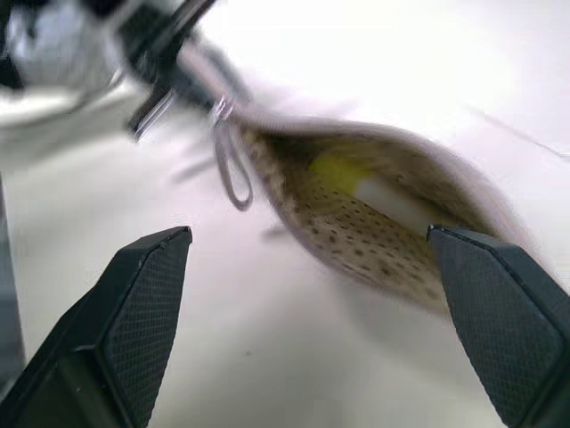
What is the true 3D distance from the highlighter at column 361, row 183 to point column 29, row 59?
27 centimetres.
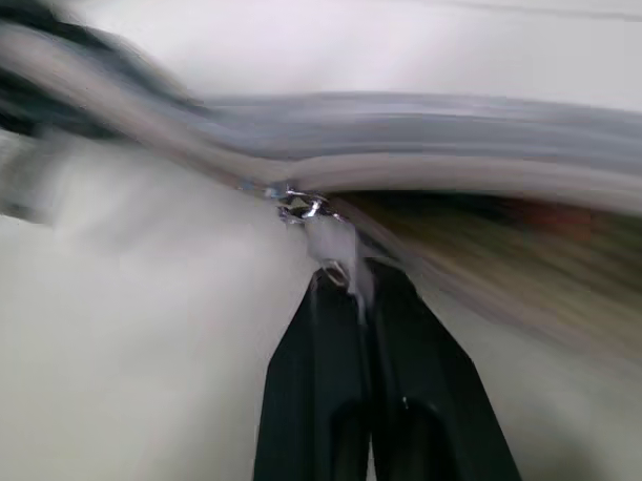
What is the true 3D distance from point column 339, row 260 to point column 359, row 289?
1 centimetre.
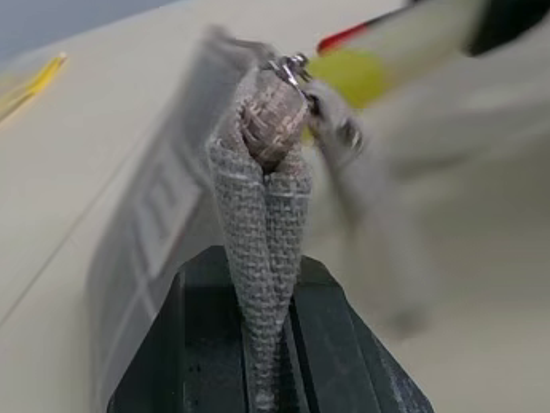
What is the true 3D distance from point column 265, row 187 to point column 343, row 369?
2 centimetres.
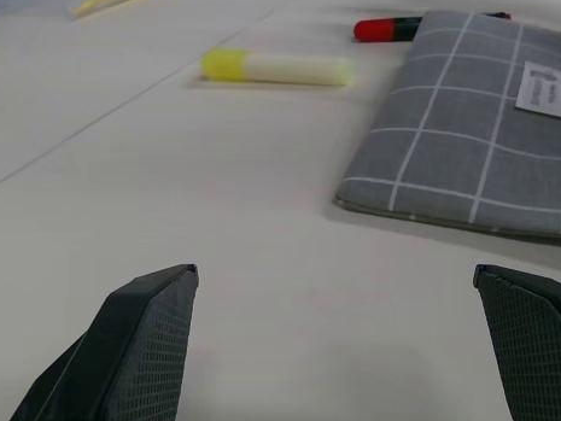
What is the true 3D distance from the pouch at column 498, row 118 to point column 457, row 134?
3 centimetres.
